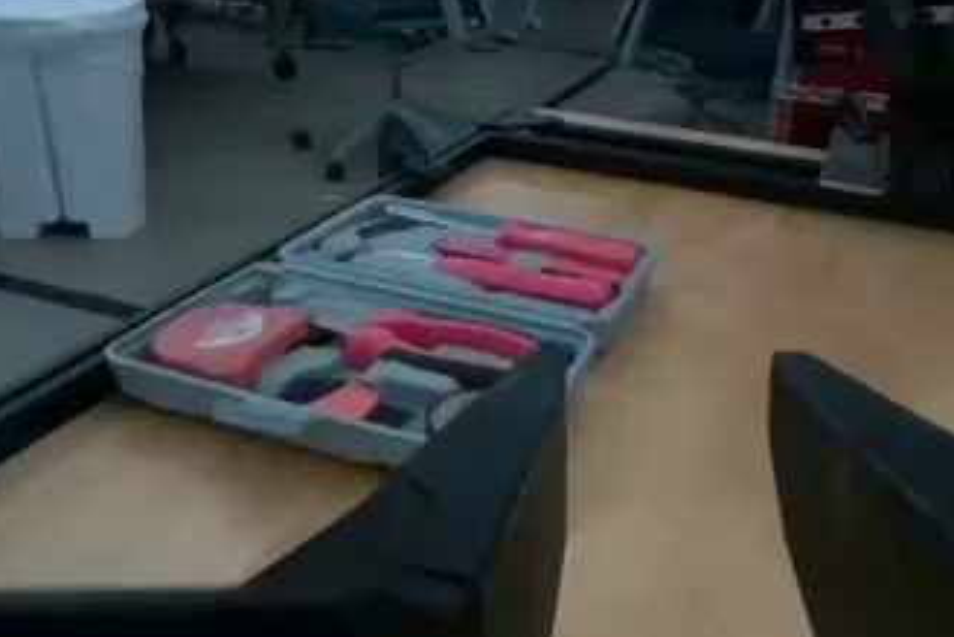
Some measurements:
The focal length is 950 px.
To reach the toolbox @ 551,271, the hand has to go left.
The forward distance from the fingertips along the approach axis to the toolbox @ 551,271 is 16.4 inches.
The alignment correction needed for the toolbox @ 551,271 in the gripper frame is 1.4 inches to the left and 6.1 inches down.
